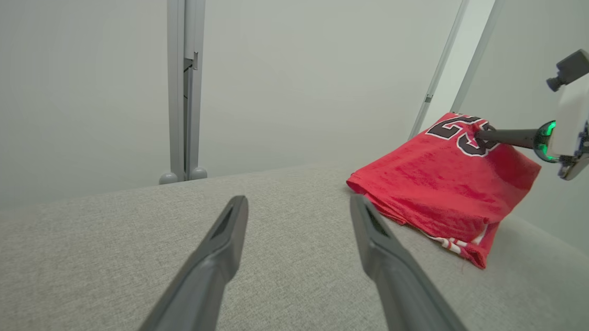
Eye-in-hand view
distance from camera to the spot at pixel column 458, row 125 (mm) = 351
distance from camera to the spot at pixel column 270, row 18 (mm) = 624
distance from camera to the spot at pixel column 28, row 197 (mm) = 457
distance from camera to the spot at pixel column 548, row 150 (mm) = 264
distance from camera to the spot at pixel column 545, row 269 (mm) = 314
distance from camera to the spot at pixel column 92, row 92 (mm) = 467
